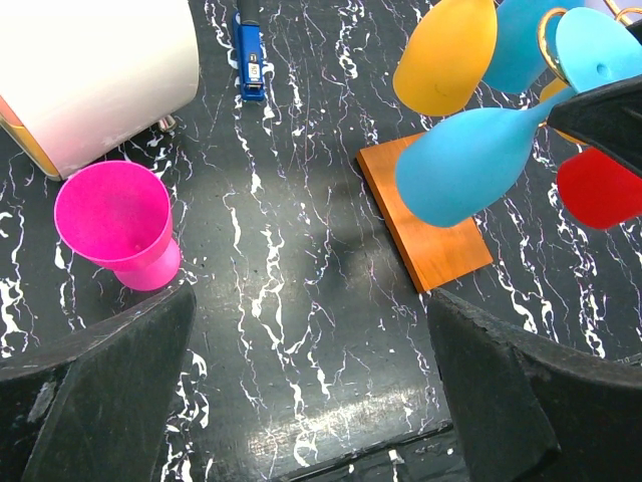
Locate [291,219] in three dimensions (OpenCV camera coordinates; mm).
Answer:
(-29, -31, 509)

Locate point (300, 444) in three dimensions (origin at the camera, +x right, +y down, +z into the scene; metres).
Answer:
(-0.015, 0.224, 0.437)

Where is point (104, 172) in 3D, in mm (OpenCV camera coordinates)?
(-168, -57, 313)

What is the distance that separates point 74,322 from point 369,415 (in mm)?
346

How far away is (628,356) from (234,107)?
2.219 feet

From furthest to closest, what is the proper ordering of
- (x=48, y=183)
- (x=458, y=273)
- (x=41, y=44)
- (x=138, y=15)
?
(x=458, y=273)
(x=48, y=183)
(x=138, y=15)
(x=41, y=44)

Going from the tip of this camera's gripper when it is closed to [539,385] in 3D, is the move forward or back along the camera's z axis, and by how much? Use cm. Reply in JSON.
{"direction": "back", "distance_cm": 7.5}

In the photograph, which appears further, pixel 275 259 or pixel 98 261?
pixel 275 259

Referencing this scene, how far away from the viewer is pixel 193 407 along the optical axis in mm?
422

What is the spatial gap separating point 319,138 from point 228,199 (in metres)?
0.159

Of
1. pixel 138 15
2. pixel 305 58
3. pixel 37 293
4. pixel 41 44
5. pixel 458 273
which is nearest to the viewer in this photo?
pixel 41 44

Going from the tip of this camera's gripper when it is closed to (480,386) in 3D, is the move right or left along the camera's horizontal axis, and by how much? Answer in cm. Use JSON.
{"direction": "right", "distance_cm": 4.5}

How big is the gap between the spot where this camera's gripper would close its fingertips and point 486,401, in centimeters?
7.1

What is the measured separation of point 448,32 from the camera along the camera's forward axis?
0.328 m

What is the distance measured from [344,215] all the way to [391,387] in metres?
0.225

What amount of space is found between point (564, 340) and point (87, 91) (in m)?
0.648

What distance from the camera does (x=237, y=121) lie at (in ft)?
1.739

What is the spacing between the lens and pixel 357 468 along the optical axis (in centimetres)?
44.7

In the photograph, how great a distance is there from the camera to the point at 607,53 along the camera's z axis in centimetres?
21.7

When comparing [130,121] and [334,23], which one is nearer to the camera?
[130,121]

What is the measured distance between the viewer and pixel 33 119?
0.957 feet

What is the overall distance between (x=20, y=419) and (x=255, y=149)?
488mm

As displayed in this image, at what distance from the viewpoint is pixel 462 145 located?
0.290 m

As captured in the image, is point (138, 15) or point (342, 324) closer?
point (138, 15)

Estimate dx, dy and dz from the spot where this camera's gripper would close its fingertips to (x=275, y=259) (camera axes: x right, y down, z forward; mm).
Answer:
(-46, 1, 340)

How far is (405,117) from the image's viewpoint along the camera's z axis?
60.0 centimetres

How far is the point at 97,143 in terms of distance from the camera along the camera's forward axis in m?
0.365
